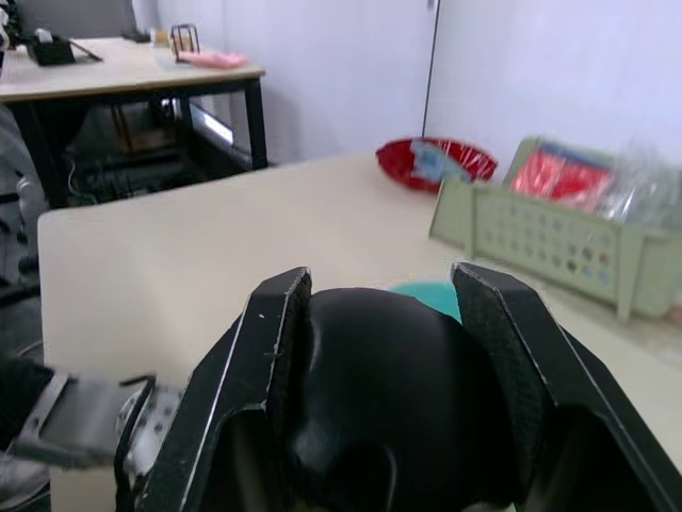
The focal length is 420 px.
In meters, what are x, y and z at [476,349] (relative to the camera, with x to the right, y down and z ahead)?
(0.026, 0.019, 0.079)

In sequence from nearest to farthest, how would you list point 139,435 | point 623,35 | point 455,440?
point 455,440, point 139,435, point 623,35

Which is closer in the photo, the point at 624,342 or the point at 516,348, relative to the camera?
the point at 516,348

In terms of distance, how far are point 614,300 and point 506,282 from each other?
52.1 centimetres

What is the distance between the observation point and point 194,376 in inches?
2.47

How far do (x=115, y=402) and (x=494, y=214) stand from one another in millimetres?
488

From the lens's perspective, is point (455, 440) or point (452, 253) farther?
point (452, 253)

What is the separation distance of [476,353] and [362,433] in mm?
29

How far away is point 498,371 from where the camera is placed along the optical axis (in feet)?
0.236

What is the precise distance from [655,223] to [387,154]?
19.89 inches

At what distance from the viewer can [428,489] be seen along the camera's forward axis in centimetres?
5.8

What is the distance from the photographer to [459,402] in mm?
67

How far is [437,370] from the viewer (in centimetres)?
6.9

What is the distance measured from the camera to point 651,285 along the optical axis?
466 millimetres

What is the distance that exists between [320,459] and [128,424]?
0.911 feet

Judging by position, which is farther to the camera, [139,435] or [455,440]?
[139,435]

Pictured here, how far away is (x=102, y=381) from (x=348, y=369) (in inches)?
12.30

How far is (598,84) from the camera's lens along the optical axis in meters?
0.763

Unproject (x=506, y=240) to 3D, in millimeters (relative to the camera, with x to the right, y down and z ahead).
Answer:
(231, -16, 567)

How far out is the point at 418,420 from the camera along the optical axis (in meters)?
0.063

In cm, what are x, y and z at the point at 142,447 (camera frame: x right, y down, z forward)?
(-13.4, 13.3, 27.8)

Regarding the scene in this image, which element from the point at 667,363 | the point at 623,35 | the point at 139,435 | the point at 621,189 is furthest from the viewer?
the point at 623,35

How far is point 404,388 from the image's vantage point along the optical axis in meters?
0.066
